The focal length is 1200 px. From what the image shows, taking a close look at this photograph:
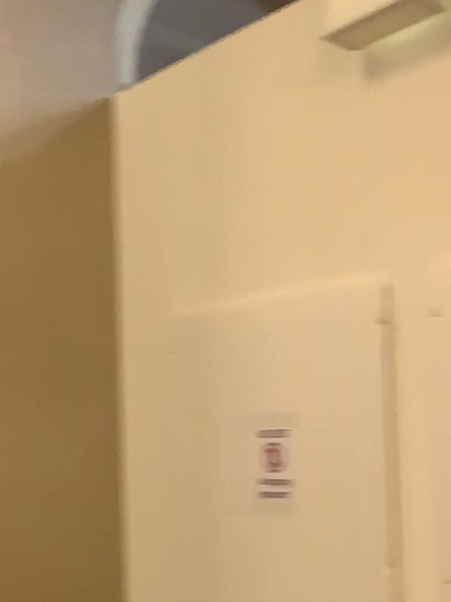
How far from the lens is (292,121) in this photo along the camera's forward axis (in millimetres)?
4248

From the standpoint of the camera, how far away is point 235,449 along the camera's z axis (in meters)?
4.38

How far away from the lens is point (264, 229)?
4.35 meters

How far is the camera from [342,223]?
4017 millimetres

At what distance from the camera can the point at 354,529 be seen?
3842 millimetres

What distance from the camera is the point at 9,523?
4.75 meters

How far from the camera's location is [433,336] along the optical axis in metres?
3.64

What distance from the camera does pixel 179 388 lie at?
469cm

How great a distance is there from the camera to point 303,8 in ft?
13.6
